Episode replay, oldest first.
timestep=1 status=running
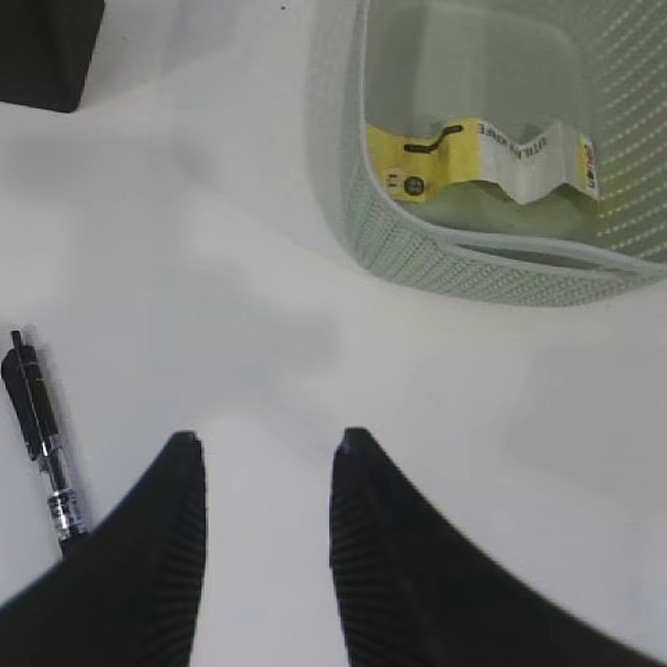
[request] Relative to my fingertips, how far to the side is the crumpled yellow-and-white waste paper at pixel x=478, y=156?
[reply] right: 10.6 centimeters
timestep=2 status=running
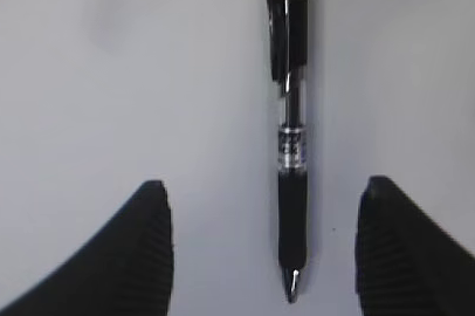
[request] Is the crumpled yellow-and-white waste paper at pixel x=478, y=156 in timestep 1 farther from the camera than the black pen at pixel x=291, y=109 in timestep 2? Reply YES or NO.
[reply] YES
